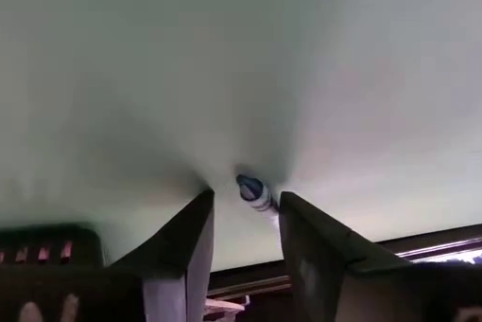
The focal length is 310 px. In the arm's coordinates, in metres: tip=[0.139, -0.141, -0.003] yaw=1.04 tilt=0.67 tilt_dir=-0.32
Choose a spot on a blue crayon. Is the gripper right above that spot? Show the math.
Blue crayon: pixel (253, 191)
Where the gripper would land: (238, 196)
Gap right in the image ≈ 0.003 m
Gap up in the image ≈ 0.010 m
Image right, in the arm's axes = (cos(yaw), sin(yaw)) = (cos(1.04), sin(1.04)) = (0.506, 0.862)
Image up, in the arm's axes = (-sin(yaw), cos(yaw)) = (-0.862, 0.506)
Move = gap right * image right + gap up * image up = 0.003 * (0.506, 0.862) + 0.010 * (-0.862, 0.506) = (-0.007, 0.008) m
Target = tip + move = (0.139, -0.141) + (-0.007, 0.008) = (0.132, -0.133) m
Distance to move = sqrt((-0.007)^2 + 0.008^2) = 0.011 m
Lined up (within 0.02 m)? 0.011 < 0.02, so yes
